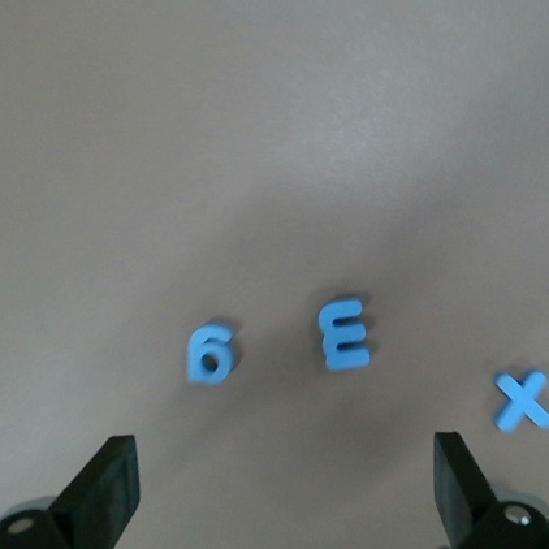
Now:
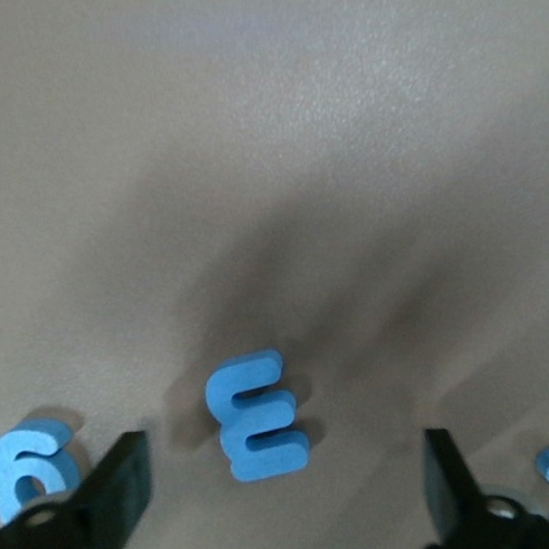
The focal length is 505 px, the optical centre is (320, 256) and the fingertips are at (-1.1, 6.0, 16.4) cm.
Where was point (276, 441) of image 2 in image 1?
[353, 348]
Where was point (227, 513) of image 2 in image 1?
[320, 388]
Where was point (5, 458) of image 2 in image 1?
[198, 342]
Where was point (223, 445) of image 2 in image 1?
[323, 347]
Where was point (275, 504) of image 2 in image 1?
[347, 384]
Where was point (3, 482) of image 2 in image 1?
[195, 357]
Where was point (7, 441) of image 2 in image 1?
[200, 332]
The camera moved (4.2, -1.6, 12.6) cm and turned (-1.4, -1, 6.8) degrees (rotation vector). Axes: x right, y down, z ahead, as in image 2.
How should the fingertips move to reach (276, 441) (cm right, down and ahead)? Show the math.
In image 1: (353, 348)
Lens distortion: small
Without the rotation = (353, 348) rotated by (1.4, 1, -6.8) degrees = (372, 330)
Disparity in y = 330 - 441 = -111 px
Pixels from centre = 330 - 256 = 74 px
Depth = (focal length * move down - pixels from centre * move ahead) / disparity = (505 * (-1.6) - 74 * 12.6) / (-111) = (-808 - 932.4) / (-111) = -1740.4 / (-111) = 15.7 cm
Right of the camera = (x - centre x) * depth / focal length = (276 - 320) * 15.7 / 505 = -1.4 cm
Down from the camera = (y - centre y) * depth / focal length = (441 - 256) * 15.7 / 505 = 5.8 cm
Offset = (right, down, depth) - fingertips = (-1.4, 5.8, 15.7) - (-1.1, 6.0, 16.4) = (-0.3, -0.2, -0.7) cm
Between the fingers? yes
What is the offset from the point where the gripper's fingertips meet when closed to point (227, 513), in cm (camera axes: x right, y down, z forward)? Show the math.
In image 1: (320, 388)
Lens distortion: small
Without the rotation = (320, 388) rotated by (1.4, 1, -6.8) degrees = (344, 374)
Disparity in y = 374 - 513 = -139 px
Pixels from centre = 374 - 256 = 118 px
Depth = (focal length * move down - pixels from centre * move ahead) / disparity = (505 * (-1.6) - 118 * 12.6) / (-139) = (-808 - 1486.8) / (-139) = -2294.8 / (-139) = 16.5 cm
Right of the camera = (x - centre x) * depth / focal length = (227 - 320) * 16.5 / 505 = -3.0 cm
Down from the camera = (y - centre y) * depth / focal length = (513 - 256) * 16.5 / 505 = 8.4 cm
Offset = (right, down, depth) - fingertips = (-3.0, 8.4, 16.5) - (-1.1, 6.0, 16.4) = (-1.9, 2.4, 0.1) cm
Between the fingers? no
